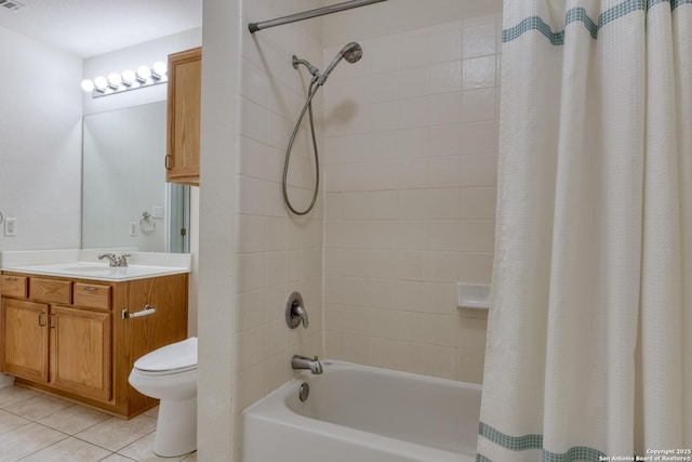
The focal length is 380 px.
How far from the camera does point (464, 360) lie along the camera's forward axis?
5.40 feet

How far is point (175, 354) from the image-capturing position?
6.69 ft

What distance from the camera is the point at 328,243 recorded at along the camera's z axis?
191 cm

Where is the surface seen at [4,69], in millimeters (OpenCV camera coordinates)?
(-2499, -1180, 2762)

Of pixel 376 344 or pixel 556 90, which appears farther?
pixel 376 344

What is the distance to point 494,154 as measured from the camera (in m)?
1.58

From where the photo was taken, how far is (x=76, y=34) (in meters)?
2.83

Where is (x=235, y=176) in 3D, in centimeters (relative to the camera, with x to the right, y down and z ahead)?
(-38, -19, 130)

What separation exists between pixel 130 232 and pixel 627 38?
3.17 m

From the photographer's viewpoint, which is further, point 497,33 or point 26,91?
point 26,91

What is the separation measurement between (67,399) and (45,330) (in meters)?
0.48

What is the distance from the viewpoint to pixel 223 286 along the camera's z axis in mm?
1317

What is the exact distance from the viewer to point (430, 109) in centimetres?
169

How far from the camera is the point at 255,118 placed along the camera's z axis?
138 cm

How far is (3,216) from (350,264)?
105 inches

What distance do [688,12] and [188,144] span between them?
6.86ft

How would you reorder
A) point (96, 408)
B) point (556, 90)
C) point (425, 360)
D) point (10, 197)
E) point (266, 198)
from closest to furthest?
point (556, 90), point (266, 198), point (425, 360), point (96, 408), point (10, 197)

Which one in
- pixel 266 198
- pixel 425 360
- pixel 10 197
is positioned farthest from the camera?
pixel 10 197

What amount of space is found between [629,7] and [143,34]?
3061mm

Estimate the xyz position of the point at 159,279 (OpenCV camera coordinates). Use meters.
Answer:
(-1.21, 0.32, 2.45)

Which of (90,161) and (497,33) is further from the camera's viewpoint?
(90,161)

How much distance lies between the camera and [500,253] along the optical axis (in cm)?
94

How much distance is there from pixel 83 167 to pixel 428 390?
332cm
